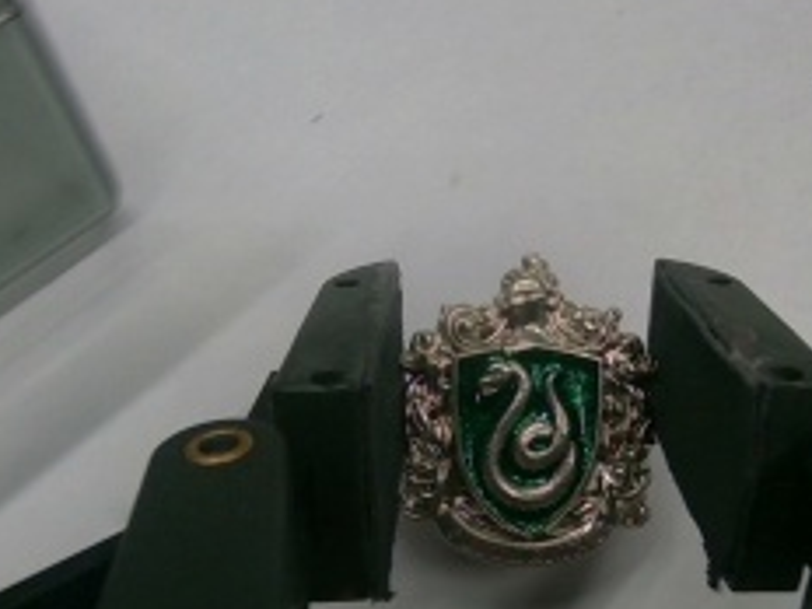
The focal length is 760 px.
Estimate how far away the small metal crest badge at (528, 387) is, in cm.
9.8
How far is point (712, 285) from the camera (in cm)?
9.3
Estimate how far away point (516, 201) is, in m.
0.14
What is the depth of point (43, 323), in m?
0.12
